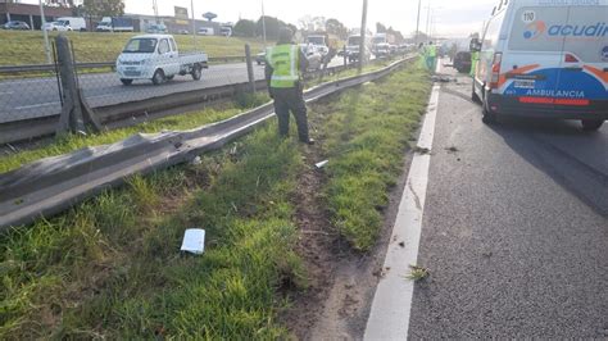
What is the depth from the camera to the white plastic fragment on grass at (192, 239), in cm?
349.0
